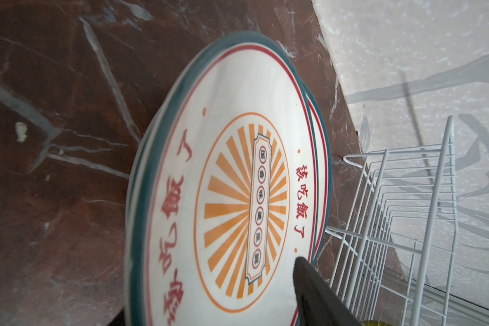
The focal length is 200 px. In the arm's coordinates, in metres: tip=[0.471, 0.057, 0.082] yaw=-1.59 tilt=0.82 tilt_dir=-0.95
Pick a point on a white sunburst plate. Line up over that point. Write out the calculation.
White sunburst plate: at (223, 202)
Spot straight below the gripper: (197, 241)
Gap right in the picture ≈ 0.021 m
Gap up in the picture ≈ 0.019 m
Picture right, in the arm's axes = (cos(yaw), sin(yaw)) = (cos(-1.59), sin(-1.59)) = (-0.019, -1.000)
Picture up, in the arm's axes = (-sin(yaw), cos(yaw)) = (1.000, -0.019)
Move = gap right * picture right + gap up * picture up = 0.021 * (-0.019, -1.000) + 0.019 * (1.000, -0.019) = (0.019, -0.021) m
New position = tip + move = (0.471, 0.057) + (0.019, -0.021) = (0.490, 0.036) m
Length of the move = sqrt(0.019^2 + (-0.021)^2) = 0.028 m
Lined up before moving (within 0.02 m)? 0.028 >= 0.02, so no
